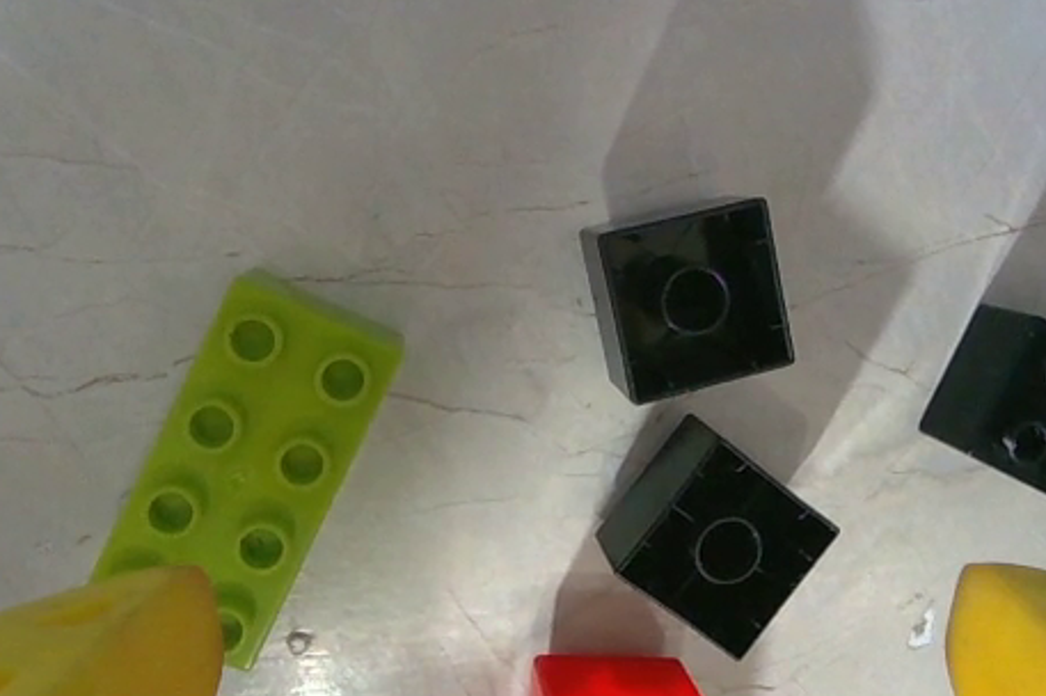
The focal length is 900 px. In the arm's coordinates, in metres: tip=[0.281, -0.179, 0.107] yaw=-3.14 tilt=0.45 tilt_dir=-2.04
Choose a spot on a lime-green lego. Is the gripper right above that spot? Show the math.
Lime-green lego: at (291, 376)
Going straight down, the gripper lands at: (484, 427)
Gap right in the image ~ -0.035 m
Gap up in the image ~ 0.015 m
Image right, in the arm's axes = (cos(yaw), sin(yaw)) = (cos(-3.14), sin(-3.14)) = (-1.000, -0.002)
Image up, in the arm's axes = (-sin(yaw), cos(yaw)) = (0.002, -1.000)
Move = gap right * image right + gap up * image up = -0.035 * (-1.000, -0.002) + 0.015 * (0.002, -1.000) = (0.035, -0.015) m
Goal = tip + move = (0.281, -0.179) + (0.035, -0.015) = (0.316, -0.194) m
Distance to move = sqrt(0.035**2 + (-0.015)**2) = 0.038 m
Lined up (within 0.02 m)? 0.038 >= 0.02, so no
